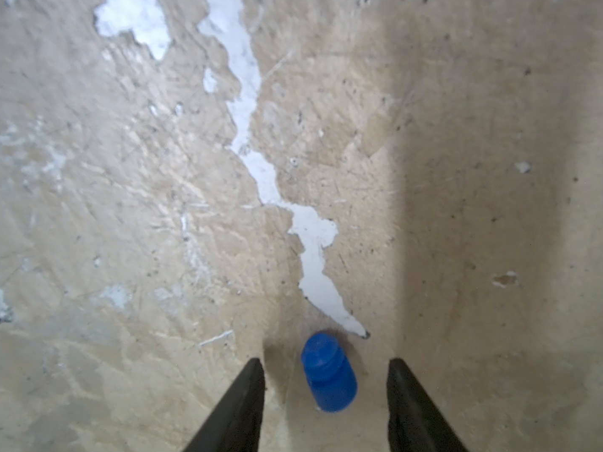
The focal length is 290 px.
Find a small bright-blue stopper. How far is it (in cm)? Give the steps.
Location: (328, 374)
Opposite edges: (307, 381), (349, 362)
Apparent size = √((349 − 307)² + (381 − 362)²) = 46 px
Real size ≈ 1.5 cm
Depth = focal length × real size / apparent size = 290 × 1.5 / 46 = 9.5 cm
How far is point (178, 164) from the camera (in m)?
0.08
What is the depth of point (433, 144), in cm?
8.1
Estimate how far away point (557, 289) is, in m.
0.10
